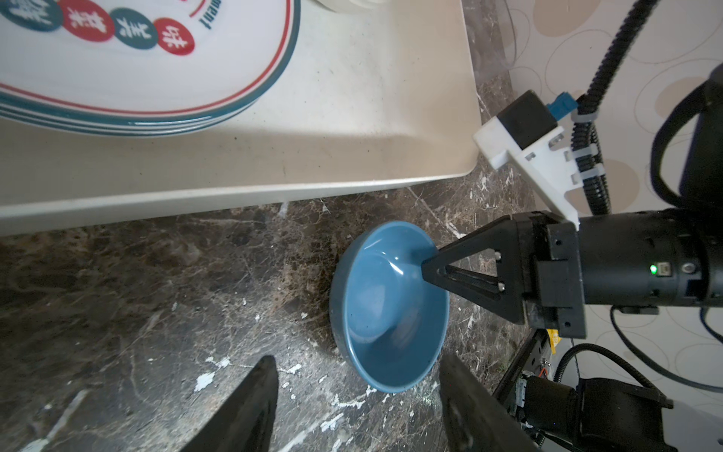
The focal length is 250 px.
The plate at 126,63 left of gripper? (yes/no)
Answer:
yes
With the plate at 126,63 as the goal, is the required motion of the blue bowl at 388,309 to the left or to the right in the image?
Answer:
left
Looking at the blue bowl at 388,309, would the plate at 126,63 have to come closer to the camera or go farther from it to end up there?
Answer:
farther
